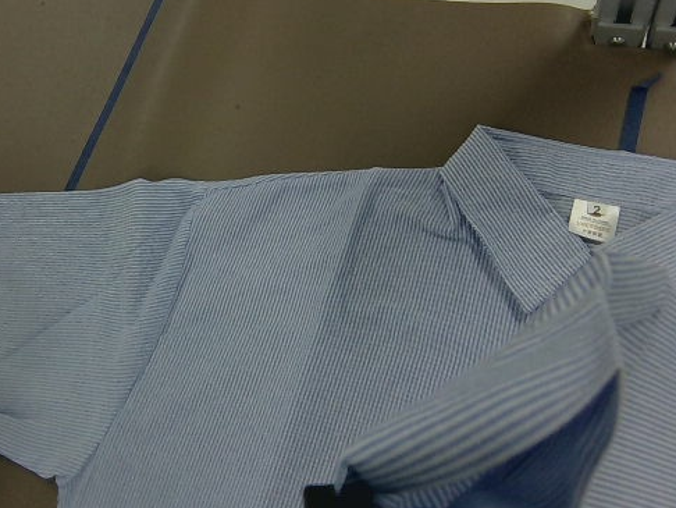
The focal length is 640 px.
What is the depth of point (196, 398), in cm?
42.2
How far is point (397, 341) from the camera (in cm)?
39.8
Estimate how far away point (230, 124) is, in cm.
51.3
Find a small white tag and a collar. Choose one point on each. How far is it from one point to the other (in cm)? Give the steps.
Small white tag: at (593, 220), depth ≈ 39.3 cm
Collar: at (497, 177), depth ≈ 41.7 cm
Difference in the image plane ≈ 5.7 cm
Depth difference = 41.7 - 39.3 = 2.4 cm
Distance = sqrt(difference in the image plane^2 + depth difference^2) = sqrt(5.7^2 + 2.4^2) = 6.2 cm
